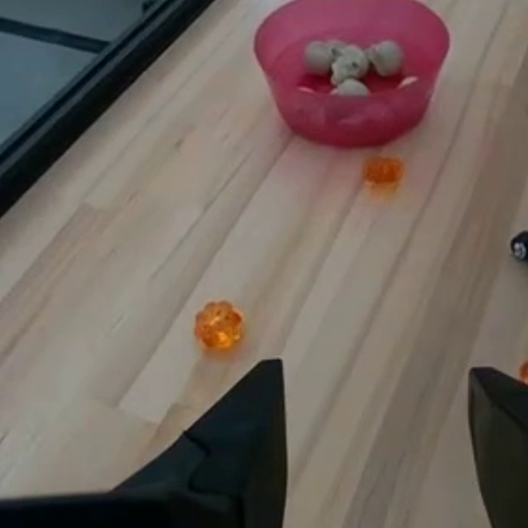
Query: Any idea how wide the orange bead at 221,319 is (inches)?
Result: 0.9
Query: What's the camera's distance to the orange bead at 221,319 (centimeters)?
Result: 28.8
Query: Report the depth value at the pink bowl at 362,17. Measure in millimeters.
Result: 403
